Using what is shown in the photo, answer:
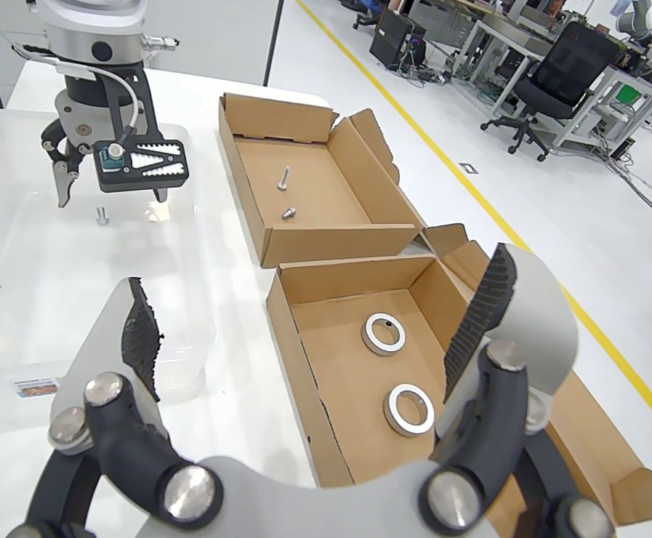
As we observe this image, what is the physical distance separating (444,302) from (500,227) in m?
1.959

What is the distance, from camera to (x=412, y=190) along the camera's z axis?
208.1 centimetres

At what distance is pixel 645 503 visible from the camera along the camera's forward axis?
316mm

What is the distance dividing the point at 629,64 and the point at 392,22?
2.370 meters

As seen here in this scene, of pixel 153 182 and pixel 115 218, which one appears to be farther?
pixel 115 218

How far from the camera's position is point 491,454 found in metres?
0.064

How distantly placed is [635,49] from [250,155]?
4.455 m

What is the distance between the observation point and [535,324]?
0.267 ft

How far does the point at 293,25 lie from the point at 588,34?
2722mm

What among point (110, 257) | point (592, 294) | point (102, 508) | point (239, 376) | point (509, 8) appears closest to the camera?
point (102, 508)

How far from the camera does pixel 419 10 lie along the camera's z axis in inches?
140.42

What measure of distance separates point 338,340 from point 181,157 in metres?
0.244

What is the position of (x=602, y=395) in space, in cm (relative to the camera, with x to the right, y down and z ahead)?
(122.5, 56.7, 151.8)

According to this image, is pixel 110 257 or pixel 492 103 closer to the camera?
pixel 110 257

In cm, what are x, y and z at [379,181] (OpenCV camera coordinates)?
(8.0, -14.2, 56.5)

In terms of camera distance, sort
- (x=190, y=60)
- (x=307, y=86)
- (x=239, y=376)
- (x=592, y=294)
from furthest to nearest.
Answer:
1. (x=307, y=86)
2. (x=592, y=294)
3. (x=190, y=60)
4. (x=239, y=376)

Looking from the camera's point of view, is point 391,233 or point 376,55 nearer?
point 391,233

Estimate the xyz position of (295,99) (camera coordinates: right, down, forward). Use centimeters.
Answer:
(-7.9, -38.8, 78.5)

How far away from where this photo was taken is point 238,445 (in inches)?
11.82

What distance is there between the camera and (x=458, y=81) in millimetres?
3907

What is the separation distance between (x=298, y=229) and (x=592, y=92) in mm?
3921

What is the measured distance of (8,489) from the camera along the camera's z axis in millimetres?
233

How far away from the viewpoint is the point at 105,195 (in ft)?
1.406
